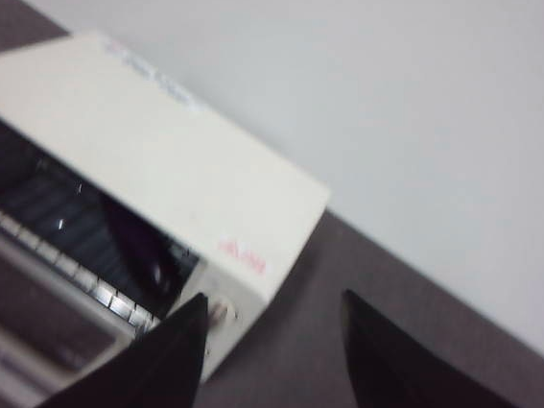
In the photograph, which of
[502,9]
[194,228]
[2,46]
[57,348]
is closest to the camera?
[194,228]

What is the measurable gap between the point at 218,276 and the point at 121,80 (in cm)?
26.7

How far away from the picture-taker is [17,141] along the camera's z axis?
0.49 m

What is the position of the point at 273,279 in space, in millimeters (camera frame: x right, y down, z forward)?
(2, 68, 388)

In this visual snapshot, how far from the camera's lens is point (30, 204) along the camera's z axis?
1.703ft

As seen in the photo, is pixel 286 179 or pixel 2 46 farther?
pixel 2 46

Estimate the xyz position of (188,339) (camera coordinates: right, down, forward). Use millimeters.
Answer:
(-19, 31, 100)

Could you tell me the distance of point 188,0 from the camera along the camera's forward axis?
75.3 cm

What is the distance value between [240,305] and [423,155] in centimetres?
48.1

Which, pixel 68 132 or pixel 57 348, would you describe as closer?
pixel 68 132

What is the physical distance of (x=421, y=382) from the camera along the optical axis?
0.247 ft

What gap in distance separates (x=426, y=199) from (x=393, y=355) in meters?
0.73

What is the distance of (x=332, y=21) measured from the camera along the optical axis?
683mm

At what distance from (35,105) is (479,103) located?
0.60 m

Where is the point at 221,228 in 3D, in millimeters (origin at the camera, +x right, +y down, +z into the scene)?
(-47, 22, 402)

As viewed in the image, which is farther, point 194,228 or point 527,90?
point 527,90

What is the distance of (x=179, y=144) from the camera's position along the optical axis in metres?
0.46

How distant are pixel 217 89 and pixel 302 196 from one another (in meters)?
0.41

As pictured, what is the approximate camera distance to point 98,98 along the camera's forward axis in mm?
456

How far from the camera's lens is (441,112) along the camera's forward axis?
688mm

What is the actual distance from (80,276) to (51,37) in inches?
22.30

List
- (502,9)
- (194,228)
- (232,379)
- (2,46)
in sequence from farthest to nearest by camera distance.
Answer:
(2,46)
(502,9)
(232,379)
(194,228)

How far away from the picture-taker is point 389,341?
0.09 meters
